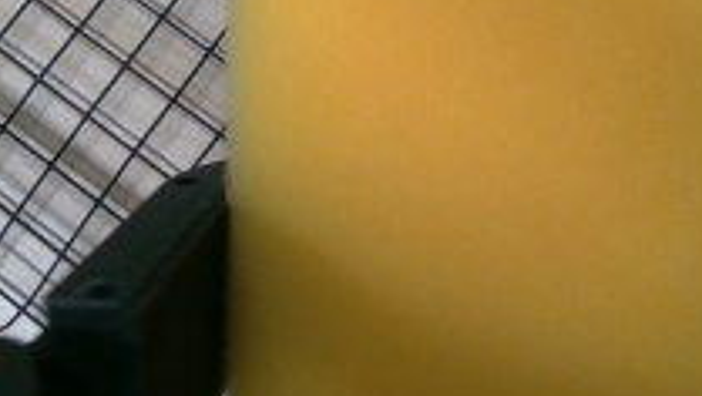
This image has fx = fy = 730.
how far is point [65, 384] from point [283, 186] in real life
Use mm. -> 29
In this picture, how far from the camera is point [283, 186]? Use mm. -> 83
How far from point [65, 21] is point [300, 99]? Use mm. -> 101
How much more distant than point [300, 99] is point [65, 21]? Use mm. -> 80
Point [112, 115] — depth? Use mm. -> 159
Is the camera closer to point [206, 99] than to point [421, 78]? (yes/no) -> no
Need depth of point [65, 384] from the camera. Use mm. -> 68
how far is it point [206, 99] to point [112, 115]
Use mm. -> 20
